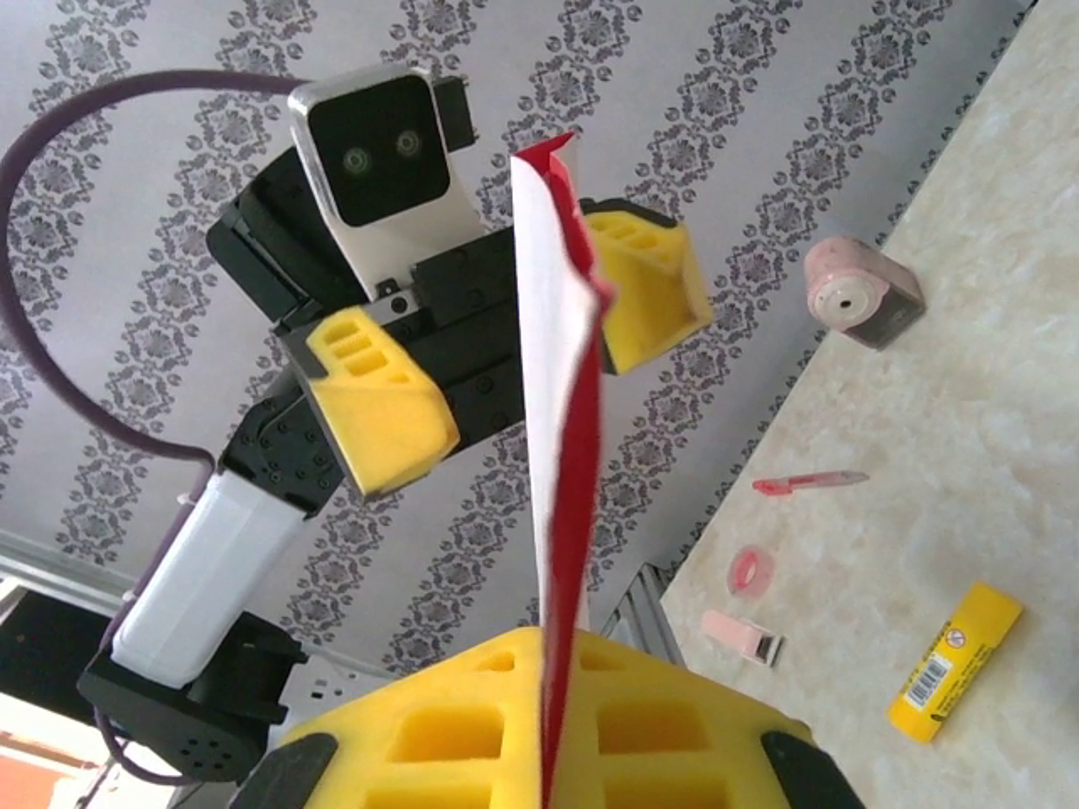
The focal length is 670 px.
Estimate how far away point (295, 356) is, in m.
0.187
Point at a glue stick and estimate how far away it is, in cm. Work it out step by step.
Pixel: (987, 614)
Edge pixels: (902, 732), (1000, 593)
Span in pixels = √((1000 − 902)² + (732 − 593)²) = 170 px
Actual span ≈ 9.6 cm
Depth = focal length × actual span ÷ span in pixels = 670 × 9.6 ÷ 170 = 37.8 cm
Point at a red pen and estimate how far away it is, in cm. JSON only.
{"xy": [773, 487], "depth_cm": 62.6}
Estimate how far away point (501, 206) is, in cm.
67.7
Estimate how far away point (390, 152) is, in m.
0.216
